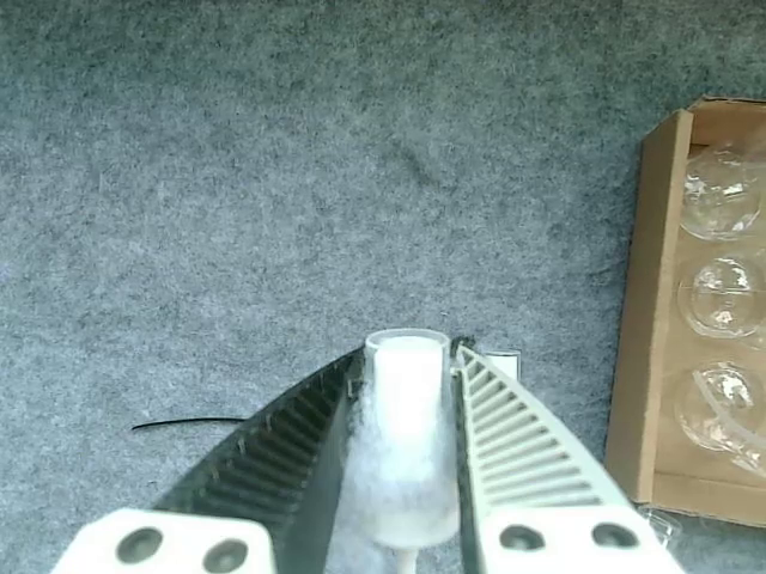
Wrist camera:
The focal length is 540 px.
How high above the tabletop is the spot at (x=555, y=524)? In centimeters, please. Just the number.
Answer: 17.4
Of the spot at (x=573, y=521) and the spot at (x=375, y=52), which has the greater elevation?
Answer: spot at (x=573, y=521)
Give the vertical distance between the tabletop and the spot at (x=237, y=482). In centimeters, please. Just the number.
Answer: 16.6
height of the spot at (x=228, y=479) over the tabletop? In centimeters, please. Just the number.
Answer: 16.6
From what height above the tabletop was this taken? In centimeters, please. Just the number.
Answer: 25.3
